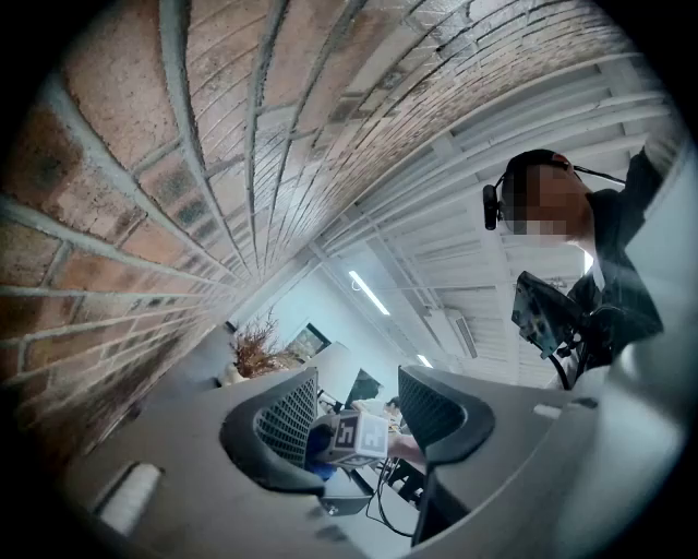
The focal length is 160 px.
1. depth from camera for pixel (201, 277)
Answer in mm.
341
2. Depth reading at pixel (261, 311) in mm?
3244
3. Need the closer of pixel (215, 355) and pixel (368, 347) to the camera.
pixel (215, 355)
